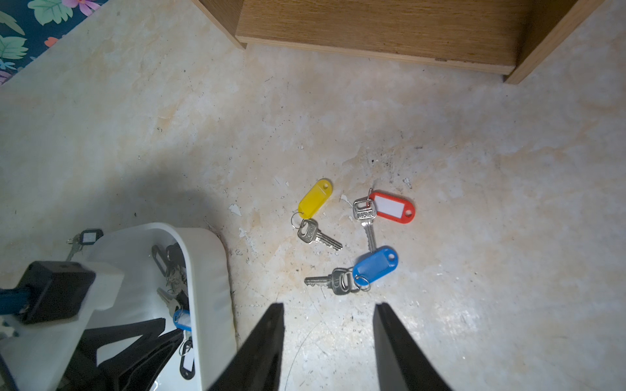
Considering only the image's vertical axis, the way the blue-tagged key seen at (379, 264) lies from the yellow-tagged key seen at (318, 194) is down.
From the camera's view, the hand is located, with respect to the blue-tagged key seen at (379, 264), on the left.
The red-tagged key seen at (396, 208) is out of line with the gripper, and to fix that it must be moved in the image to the left.
